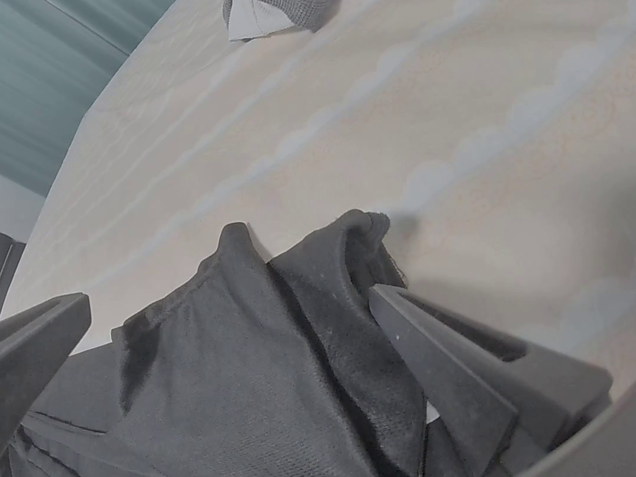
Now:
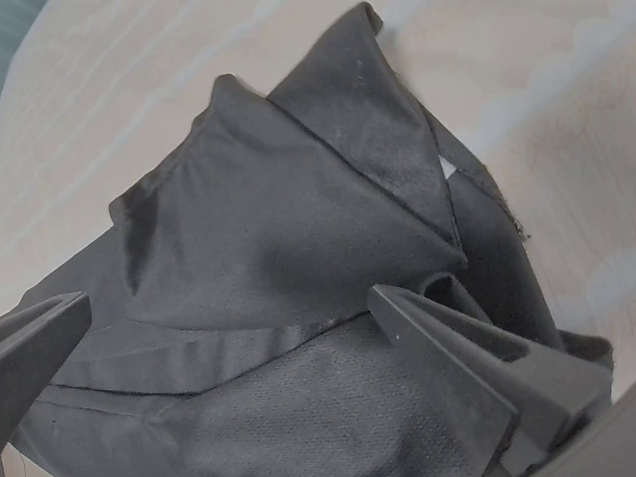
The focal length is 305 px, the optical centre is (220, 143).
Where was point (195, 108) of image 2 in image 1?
[205, 249]
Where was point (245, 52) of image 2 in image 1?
[262, 197]
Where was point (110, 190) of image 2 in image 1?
[127, 299]
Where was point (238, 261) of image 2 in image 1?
[211, 426]
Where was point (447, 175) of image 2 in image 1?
[429, 420]
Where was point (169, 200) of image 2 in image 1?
[168, 337]
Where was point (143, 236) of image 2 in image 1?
[140, 364]
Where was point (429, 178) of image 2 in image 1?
[406, 417]
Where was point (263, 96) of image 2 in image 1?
[266, 260]
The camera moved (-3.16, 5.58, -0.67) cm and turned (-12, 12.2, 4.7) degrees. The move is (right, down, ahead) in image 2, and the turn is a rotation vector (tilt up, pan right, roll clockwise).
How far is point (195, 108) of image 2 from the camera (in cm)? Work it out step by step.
Same point in image 1: (205, 249)
Lens distortion: small
Corrected for the turn = (205, 249) rotated by (12, -12.2, -4.7) degrees = (147, 187)
Disparity in y = 187 − 108 = 79 px
Pixels from centre = 187 − 143 = 44 px
Depth = (focal length × move down − pixels from centre × move ahead) ÷ disparity = (305 × 5.58 − 44 × (-0.67)) ÷ 79 = (1701.9 − (-29.48)) ÷ 79 = 1731.38 ÷ 79 = 21.9 cm
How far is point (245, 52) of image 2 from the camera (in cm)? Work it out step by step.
Same point in image 1: (262, 197)
Lens distortion: small
Corrected for the turn = (262, 197) rotated by (12, -12.2, -4.7) degrees = (198, 131)
Disparity in y = 131 − 52 = 79 px
Pixels from centre = 131 − 143 = -12 px
Depth = (focal length × move down − pixels from centre × move ahead) ÷ disparity = (305 × 5.58 − (-12) × (-0.67)) ÷ 79 = (1701.9 − 8.04) ÷ 79 = 1693.86 ÷ 79 = 21.4 cm
